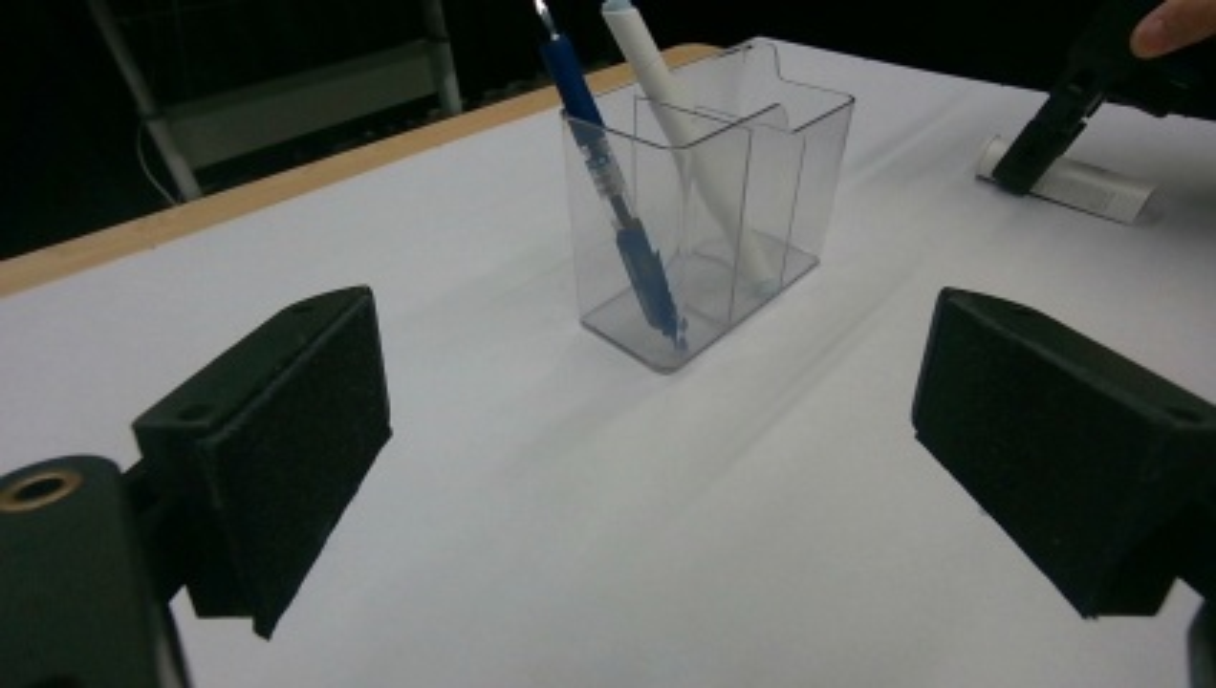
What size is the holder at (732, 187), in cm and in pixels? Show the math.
Physical size ~ 12.6 cm
Opposite edges: (703, 60), (726, 331)
Apparent size = sqrt((726 - 703)**2 + (331 - 60)**2) = 272 px
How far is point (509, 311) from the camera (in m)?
0.313
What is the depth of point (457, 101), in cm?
189.1
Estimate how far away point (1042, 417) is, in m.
0.075
